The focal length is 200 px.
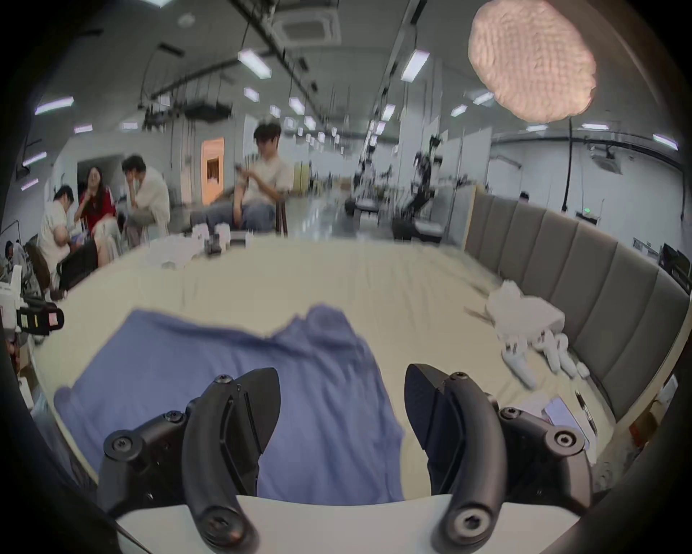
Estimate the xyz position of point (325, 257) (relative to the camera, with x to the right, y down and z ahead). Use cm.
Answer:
(-8.2, -8.1, 81.4)

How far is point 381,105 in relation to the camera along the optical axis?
537.5 cm

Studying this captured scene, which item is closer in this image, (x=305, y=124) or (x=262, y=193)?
(x=262, y=193)

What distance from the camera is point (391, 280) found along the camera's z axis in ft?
2.218

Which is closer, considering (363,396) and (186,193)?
(363,396)

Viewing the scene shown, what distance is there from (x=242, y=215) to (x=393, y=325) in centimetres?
133.7

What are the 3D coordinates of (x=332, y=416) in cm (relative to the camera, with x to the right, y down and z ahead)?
(-2.1, 20.9, 26.2)

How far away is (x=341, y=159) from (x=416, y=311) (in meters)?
7.485

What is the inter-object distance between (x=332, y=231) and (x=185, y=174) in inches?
256.96

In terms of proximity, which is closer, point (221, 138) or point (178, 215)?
point (178, 215)

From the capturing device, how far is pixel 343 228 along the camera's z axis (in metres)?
3.348

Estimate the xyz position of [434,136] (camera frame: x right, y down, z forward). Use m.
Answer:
(1.161, -1.864, 2.126)

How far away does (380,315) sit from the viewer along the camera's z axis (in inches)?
19.78

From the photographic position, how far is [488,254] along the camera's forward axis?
2.705 ft

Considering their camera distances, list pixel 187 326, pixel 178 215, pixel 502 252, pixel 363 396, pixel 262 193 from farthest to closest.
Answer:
pixel 178 215 > pixel 262 193 > pixel 502 252 > pixel 187 326 > pixel 363 396

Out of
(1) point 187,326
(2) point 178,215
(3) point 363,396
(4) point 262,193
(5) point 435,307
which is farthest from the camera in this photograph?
(2) point 178,215

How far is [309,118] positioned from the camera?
19.273 feet

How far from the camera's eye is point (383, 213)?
13.855 feet

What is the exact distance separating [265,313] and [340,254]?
45.8 centimetres

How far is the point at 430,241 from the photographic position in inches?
99.74

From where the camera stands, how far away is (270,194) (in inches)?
57.47

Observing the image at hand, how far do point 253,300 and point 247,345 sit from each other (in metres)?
0.168

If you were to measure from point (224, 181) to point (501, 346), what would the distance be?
795.0 centimetres
